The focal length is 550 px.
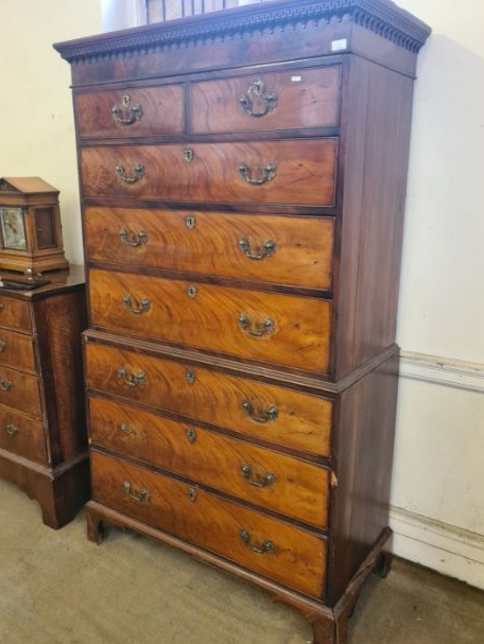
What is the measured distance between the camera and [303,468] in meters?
1.40

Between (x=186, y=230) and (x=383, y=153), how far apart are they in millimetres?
540

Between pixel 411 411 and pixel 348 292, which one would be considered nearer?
pixel 348 292

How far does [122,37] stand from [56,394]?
1.17 m

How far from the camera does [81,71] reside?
1.57 metres

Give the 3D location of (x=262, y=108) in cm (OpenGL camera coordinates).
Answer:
(5, 49, -127)

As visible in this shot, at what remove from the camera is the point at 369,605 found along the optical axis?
65.6 inches

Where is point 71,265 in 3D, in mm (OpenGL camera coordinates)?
(-710, 234, -2309)

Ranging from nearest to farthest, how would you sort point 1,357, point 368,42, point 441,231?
point 368,42
point 441,231
point 1,357

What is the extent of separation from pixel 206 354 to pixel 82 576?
2.90 feet

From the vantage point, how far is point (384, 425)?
1.66 metres

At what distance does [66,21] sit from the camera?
2170 millimetres

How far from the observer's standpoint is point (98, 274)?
168 cm

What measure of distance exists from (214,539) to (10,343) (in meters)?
0.98

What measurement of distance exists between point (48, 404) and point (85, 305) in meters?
0.37

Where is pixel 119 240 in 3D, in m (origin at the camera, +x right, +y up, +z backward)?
(-0.36, 0.24, -1.61)

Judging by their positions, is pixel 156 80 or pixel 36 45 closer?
pixel 156 80

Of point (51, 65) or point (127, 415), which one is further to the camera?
point (51, 65)

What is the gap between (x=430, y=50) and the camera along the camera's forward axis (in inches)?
59.5

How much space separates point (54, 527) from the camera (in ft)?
6.56

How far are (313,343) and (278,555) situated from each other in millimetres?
615

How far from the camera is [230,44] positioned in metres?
1.29

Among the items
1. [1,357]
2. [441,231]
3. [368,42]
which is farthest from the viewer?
[1,357]
